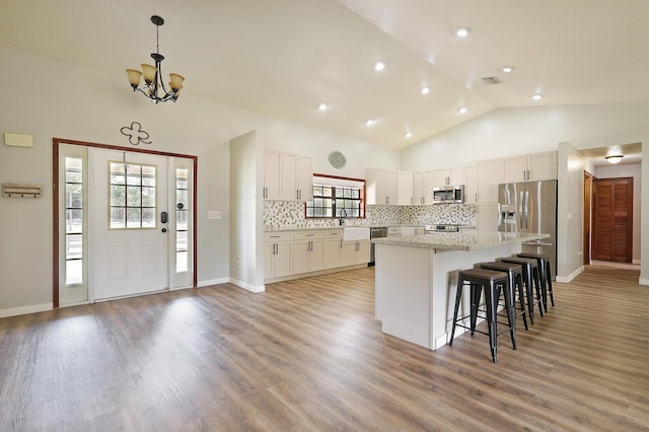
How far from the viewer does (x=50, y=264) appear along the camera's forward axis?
3.81 meters

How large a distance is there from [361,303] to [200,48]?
3651 mm

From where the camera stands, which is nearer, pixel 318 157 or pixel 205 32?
pixel 205 32

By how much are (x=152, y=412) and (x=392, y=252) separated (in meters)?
2.14

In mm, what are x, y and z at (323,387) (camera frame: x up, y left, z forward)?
(-1139, 3, 2109)

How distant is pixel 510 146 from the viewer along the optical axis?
20.9 ft

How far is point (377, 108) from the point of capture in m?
5.87

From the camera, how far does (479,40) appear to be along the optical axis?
3.47 m

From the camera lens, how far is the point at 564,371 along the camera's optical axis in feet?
7.56

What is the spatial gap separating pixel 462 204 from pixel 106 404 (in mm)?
6824

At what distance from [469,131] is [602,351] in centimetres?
532

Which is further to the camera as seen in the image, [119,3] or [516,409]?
[119,3]

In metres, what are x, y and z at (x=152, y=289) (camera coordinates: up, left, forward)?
(-1.06, 2.47, 4.57)

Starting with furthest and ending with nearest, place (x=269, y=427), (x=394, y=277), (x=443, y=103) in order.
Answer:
(x=443, y=103), (x=394, y=277), (x=269, y=427)

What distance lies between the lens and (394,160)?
8156 millimetres

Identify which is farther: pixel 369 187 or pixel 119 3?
pixel 369 187

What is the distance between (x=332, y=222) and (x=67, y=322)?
4573mm

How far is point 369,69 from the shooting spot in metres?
4.55

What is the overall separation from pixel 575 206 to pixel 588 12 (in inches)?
158

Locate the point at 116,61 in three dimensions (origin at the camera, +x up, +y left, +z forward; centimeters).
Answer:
(187, 252, 385)

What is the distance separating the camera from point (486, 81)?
187 inches

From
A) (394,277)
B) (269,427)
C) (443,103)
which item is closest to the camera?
(269,427)

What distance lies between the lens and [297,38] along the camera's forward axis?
12.1 ft
